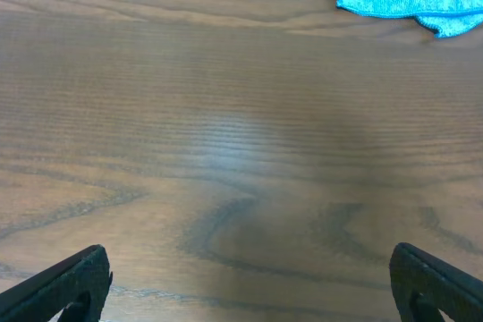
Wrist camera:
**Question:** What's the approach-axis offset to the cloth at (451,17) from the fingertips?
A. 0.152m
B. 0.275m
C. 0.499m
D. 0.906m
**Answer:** B. 0.275m

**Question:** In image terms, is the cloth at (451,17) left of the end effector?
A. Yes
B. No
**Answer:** B. No

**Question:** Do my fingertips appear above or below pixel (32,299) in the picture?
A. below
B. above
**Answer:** B. above

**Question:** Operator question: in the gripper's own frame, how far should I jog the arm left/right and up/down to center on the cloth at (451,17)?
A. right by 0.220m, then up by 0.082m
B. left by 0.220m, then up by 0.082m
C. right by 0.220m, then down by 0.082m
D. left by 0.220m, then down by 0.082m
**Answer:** A. right by 0.220m, then up by 0.082m

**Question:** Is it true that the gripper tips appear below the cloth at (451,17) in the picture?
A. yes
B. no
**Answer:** A. yes

